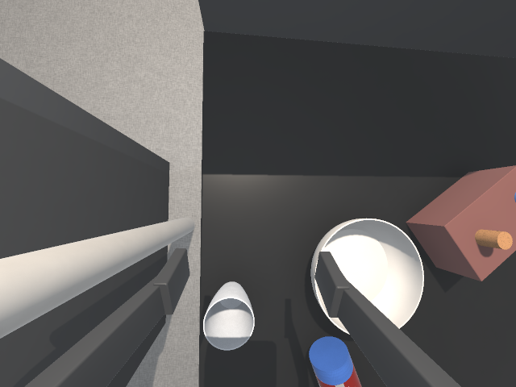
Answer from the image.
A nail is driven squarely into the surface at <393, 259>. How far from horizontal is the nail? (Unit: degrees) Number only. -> 42
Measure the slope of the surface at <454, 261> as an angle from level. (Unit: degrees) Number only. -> 90
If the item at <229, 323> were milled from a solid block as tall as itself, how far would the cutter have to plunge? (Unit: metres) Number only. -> 0.054
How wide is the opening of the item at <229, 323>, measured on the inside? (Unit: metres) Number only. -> 0.045
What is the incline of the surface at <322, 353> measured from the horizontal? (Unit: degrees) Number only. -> 90
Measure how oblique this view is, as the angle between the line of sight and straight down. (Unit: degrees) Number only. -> 7
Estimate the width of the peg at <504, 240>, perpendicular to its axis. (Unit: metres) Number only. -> 0.019
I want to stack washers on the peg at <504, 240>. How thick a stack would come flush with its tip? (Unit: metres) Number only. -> 0.019
